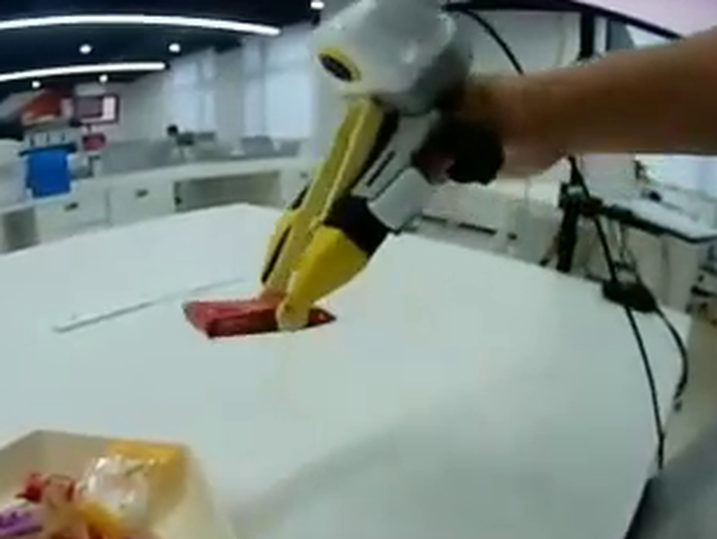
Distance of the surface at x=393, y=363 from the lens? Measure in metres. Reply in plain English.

In camera coordinates, the surface at x=393, y=363 has a depth of 0.470 m.

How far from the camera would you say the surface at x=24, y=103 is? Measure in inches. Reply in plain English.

The surface at x=24, y=103 is at a depth of 214.8 in.

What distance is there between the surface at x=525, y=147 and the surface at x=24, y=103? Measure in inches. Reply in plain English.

Measured point to point, the surface at x=525, y=147 and the surface at x=24, y=103 are 289.1 in apart.

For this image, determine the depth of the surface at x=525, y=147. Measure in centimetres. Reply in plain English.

The camera is separated from the surface at x=525, y=147 by 28.4 cm.

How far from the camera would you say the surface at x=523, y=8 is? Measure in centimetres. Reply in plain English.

Along the camera's viewing axis, the surface at x=523, y=8 is 442.6 cm out.

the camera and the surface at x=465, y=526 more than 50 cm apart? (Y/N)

N

